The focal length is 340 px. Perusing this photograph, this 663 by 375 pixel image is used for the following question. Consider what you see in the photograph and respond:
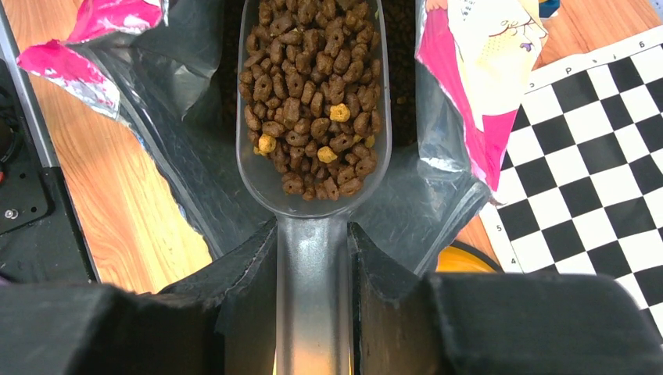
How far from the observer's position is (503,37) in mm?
171

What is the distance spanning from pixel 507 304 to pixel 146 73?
180mm

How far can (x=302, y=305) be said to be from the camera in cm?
12.2

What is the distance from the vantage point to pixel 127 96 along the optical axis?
4.95 inches

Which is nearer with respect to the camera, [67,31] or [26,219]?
[26,219]

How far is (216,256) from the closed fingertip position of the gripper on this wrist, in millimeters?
48

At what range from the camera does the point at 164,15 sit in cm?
12.8

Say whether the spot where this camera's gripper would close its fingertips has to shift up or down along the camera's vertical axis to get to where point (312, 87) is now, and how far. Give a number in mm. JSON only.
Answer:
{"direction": "up", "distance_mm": 54}

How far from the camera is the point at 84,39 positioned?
0.123 meters

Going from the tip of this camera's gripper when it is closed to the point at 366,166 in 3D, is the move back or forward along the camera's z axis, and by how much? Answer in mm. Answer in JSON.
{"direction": "back", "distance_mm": 24}

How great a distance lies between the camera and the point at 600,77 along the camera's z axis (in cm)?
38.1

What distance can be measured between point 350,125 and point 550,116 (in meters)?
0.353

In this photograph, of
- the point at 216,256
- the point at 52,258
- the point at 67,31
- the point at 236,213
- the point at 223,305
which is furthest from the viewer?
the point at 67,31

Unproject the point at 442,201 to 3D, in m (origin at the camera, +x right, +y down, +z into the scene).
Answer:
(0.051, 0.007, 0.150)

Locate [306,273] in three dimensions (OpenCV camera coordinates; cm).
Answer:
(-0.8, 3.3, 12.4)

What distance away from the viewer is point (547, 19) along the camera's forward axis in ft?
1.288

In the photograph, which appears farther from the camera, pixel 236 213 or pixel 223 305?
pixel 236 213

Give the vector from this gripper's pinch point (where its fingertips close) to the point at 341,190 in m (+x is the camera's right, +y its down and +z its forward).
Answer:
(0.011, -0.016, -0.023)

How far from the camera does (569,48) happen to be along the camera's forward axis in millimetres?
388

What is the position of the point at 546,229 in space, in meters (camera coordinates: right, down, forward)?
(0.237, 0.047, 0.360)

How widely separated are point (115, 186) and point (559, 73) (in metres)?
0.518

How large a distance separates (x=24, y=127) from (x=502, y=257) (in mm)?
545

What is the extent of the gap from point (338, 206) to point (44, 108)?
42.8cm

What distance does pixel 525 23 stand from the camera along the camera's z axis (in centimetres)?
17.2

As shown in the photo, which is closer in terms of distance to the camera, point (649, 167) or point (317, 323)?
point (317, 323)

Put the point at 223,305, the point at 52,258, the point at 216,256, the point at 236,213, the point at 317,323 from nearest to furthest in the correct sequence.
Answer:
the point at 223,305
the point at 317,323
the point at 216,256
the point at 236,213
the point at 52,258

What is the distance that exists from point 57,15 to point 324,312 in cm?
49.2
